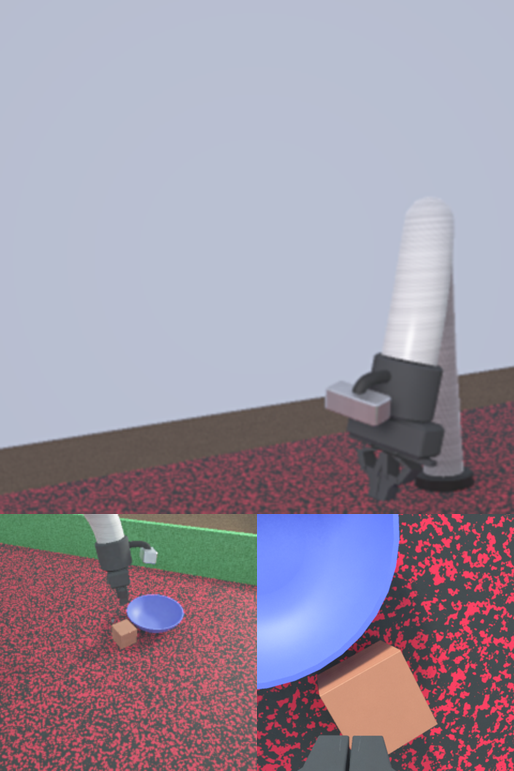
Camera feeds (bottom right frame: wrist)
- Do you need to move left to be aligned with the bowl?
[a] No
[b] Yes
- [b] Yes
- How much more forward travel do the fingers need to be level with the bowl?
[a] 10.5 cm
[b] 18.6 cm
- [a] 10.5 cm
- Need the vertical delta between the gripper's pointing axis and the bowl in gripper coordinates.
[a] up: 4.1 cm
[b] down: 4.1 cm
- [a] up: 4.1 cm
